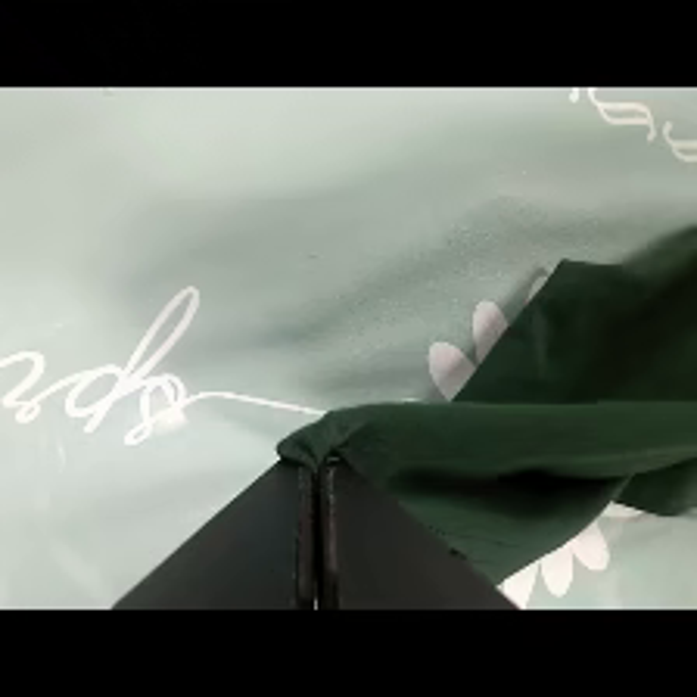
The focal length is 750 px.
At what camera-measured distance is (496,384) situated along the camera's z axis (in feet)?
0.789

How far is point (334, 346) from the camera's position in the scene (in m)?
0.219

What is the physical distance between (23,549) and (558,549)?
0.600 ft

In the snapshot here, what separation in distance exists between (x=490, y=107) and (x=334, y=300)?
0.239ft

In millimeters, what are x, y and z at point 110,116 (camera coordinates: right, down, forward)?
(-52, -59, 181)

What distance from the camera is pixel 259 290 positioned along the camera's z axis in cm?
20.6

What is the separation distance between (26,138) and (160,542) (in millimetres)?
113

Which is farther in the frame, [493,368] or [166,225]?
[493,368]

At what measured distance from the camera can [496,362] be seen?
0.787 ft

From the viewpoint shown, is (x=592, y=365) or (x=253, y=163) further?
(x=592, y=365)

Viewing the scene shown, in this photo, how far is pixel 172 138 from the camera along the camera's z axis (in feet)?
0.616

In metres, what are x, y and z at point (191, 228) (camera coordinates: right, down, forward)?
(-0.035, -0.034, 0.195)

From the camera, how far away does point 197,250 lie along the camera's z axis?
19.7 centimetres

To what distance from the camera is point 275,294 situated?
0.208 meters

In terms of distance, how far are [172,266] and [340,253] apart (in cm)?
4.8

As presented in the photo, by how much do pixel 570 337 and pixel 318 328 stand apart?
0.088 m

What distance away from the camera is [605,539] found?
281 millimetres

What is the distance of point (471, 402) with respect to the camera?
0.239 metres

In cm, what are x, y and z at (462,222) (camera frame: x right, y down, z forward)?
(4.1, -4.2, 22.4)

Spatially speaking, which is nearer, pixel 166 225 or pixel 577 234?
pixel 166 225

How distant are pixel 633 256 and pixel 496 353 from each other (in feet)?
0.199
